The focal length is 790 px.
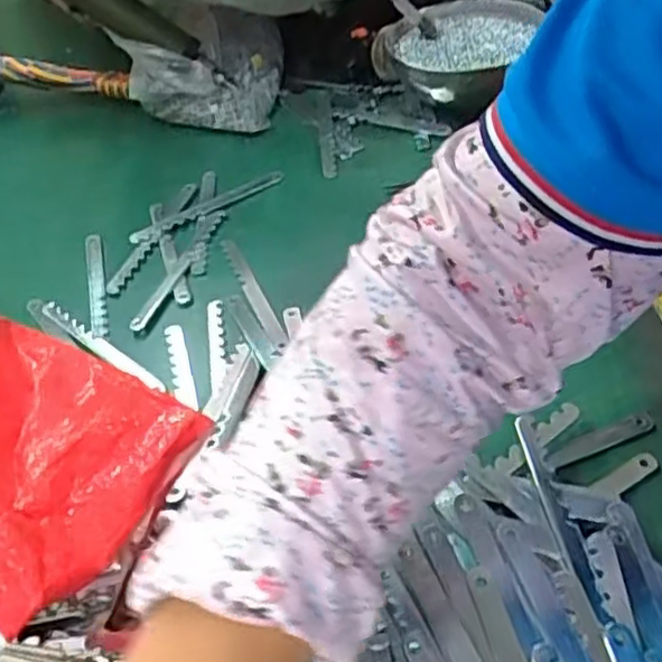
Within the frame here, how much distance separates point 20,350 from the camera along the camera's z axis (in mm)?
451

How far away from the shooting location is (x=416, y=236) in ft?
1.00

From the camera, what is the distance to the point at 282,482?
0.948ft

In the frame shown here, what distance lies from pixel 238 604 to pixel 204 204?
18.15 inches

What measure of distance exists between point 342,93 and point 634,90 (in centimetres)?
54.5

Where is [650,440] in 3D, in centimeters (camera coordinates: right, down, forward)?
(18.4, 6.3, 45.9)

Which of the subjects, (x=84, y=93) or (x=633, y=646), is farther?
(x=84, y=93)

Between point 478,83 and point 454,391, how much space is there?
44.2 centimetres

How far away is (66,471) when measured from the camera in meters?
0.39

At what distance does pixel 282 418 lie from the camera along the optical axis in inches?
11.76

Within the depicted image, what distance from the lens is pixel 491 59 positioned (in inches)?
28.07

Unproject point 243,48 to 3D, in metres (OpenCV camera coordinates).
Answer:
(-0.084, -0.271, 0.743)

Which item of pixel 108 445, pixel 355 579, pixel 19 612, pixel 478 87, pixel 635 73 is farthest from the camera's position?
pixel 478 87

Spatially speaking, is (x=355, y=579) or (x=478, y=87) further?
(x=478, y=87)

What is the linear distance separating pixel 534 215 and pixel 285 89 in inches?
21.71

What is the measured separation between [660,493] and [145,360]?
34.8 centimetres

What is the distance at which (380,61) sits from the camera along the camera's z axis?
0.76m

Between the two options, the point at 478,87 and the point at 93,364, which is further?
the point at 478,87

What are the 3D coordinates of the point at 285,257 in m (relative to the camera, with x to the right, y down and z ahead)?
(-0.036, -0.059, 0.624)

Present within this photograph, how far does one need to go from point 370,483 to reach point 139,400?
17.3cm

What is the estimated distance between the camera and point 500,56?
71.4cm

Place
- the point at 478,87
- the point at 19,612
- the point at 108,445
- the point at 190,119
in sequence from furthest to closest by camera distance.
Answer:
the point at 190,119 > the point at 478,87 > the point at 108,445 > the point at 19,612

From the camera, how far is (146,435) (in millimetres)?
411
